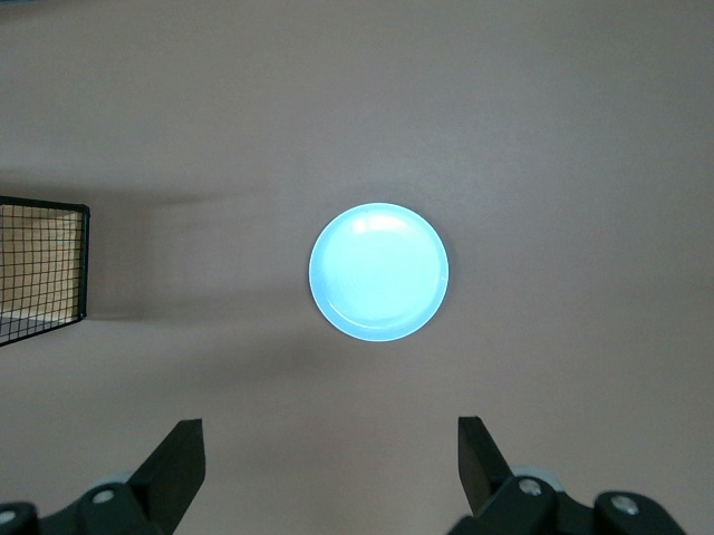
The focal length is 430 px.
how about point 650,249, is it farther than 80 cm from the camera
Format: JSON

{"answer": false}

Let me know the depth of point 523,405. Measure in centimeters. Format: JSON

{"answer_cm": 60.5}

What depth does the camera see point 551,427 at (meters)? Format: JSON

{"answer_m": 0.608}

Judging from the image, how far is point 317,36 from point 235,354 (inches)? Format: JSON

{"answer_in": 17.4}

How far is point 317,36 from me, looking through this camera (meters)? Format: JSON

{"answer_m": 0.561}

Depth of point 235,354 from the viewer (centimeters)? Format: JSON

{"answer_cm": 60.2}

